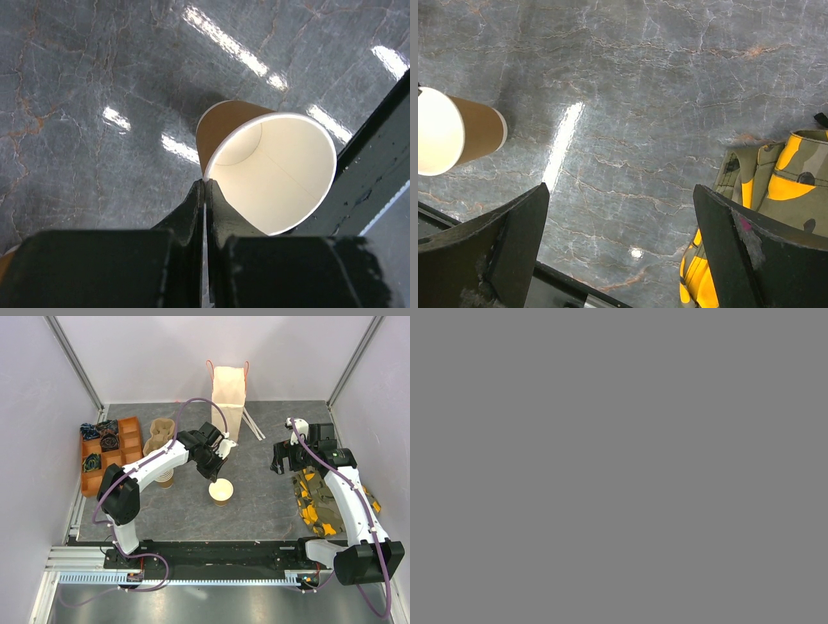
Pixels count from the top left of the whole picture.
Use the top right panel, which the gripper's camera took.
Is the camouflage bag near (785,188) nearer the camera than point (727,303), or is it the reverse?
Point (727,303).

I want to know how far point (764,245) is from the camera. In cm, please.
7.6 centimetres.

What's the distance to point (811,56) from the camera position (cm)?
29.1 centimetres.

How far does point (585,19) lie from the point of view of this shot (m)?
0.327 metres.

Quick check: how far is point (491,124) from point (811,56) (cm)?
37.5 centimetres.

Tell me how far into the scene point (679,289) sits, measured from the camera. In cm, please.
33.6 centimetres.

